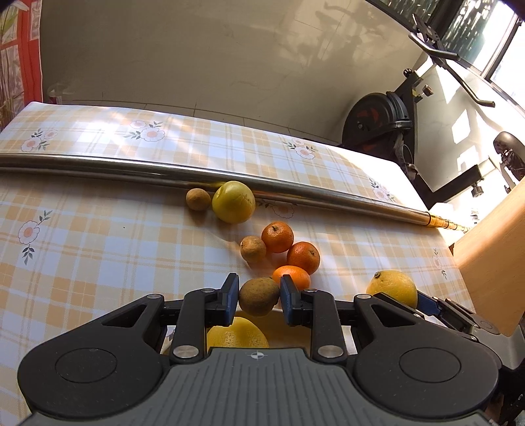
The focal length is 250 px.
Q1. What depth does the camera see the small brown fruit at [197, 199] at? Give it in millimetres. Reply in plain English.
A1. Seen from the camera, the small brown fruit at [197, 199] lies at a depth of 262 millimetres.

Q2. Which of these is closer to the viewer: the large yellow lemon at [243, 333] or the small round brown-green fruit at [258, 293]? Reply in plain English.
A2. In this photo, of the large yellow lemon at [243, 333] and the small round brown-green fruit at [258, 293], the one closer to the camera is the small round brown-green fruit.

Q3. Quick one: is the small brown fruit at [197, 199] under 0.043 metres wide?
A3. Yes.

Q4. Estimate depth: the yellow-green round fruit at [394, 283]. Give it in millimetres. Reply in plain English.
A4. The camera sees the yellow-green round fruit at [394, 283] at a depth of 209 millimetres.

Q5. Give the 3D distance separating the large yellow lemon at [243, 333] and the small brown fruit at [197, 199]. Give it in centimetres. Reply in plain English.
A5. A string stretched from the large yellow lemon at [243, 333] to the small brown fruit at [197, 199] would measure 16 centimetres.

